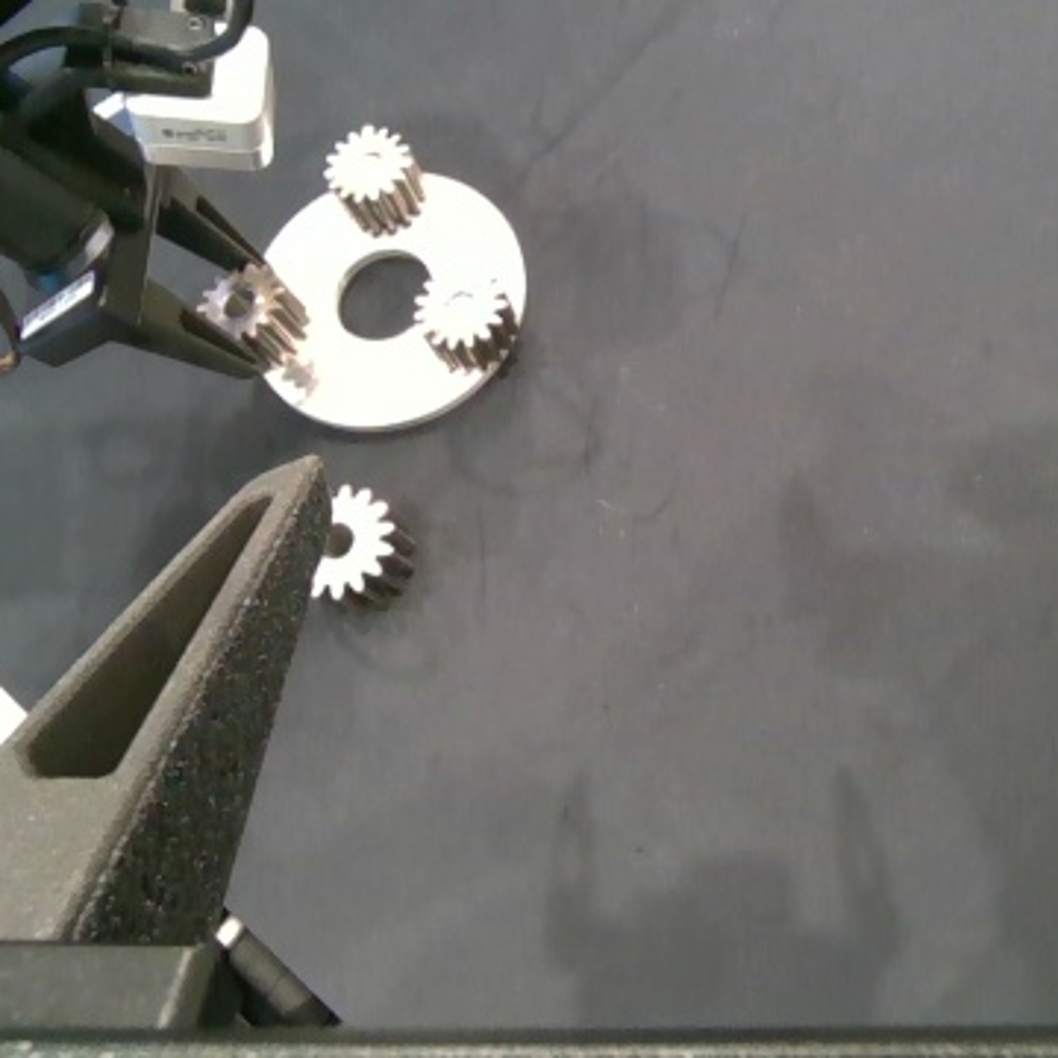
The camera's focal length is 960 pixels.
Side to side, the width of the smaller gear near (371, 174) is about 0.04 meters.
